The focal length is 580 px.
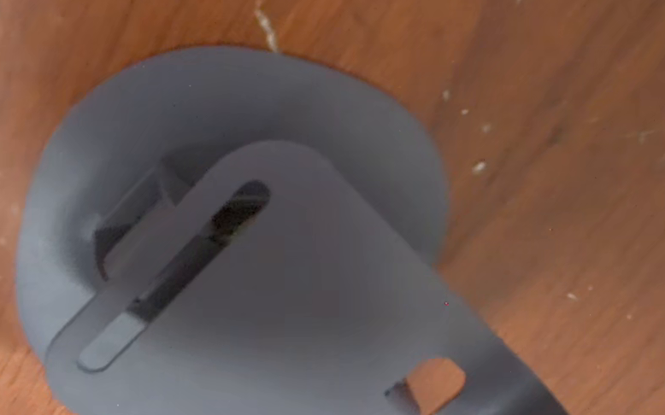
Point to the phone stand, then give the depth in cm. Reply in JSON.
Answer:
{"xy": [282, 319], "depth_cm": 9.6}

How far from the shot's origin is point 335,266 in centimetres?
9.5

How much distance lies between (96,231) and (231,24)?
0.135 feet

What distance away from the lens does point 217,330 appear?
0.305ft

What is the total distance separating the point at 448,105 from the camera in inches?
4.38

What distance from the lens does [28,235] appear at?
95mm

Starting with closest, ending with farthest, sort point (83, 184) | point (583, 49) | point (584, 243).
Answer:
1. point (83, 184)
2. point (583, 49)
3. point (584, 243)

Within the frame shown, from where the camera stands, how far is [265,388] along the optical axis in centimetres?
10.1

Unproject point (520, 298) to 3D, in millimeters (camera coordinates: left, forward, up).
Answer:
(-41, 141, -20)

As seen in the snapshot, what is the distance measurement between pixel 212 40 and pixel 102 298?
4.2 centimetres

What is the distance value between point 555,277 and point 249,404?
78 mm

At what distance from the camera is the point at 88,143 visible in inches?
3.60

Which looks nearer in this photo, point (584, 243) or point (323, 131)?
point (323, 131)

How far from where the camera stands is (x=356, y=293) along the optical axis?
0.322 feet

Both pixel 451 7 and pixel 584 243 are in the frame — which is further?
pixel 584 243

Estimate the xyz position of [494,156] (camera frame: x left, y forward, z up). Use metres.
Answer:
(-0.030, 0.120, 0.009)

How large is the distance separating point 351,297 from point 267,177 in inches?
1.03

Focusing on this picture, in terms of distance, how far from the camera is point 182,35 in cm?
8.9
